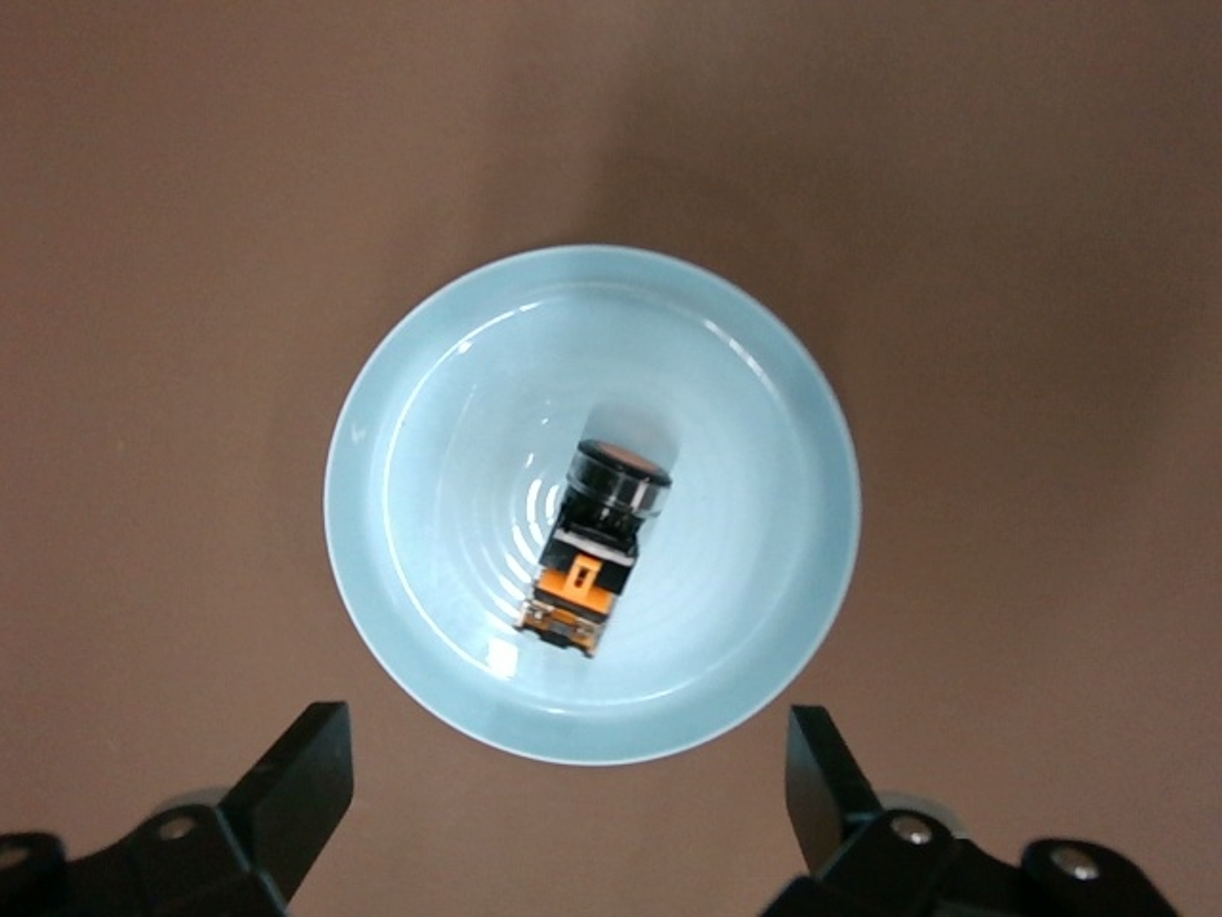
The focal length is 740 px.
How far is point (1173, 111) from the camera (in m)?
0.25
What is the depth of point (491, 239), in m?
0.26
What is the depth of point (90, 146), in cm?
25.3
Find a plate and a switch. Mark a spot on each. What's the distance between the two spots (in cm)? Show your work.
Plate: pixel (442, 495), depth ≈ 26.8 cm
Switch: pixel (598, 543), depth ≈ 23.9 cm
Difference in the image plane ≈ 5.9 cm
Depth difference = 26.8 - 23.9 = 2.9 cm
Straight-line distance = sqrt(difference in the image plane^2 + depth difference^2) = sqrt(5.9^2 + 2.9^2) = 6.6 cm
